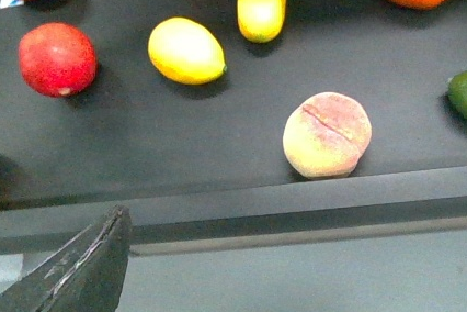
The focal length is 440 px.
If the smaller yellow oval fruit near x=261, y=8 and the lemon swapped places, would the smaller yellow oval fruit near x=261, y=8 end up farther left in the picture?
yes

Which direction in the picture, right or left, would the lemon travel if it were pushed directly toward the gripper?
right

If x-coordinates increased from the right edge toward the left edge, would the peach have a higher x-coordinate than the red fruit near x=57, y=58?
no

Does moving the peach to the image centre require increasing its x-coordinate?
no

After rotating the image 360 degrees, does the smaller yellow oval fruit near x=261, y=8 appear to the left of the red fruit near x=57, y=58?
no

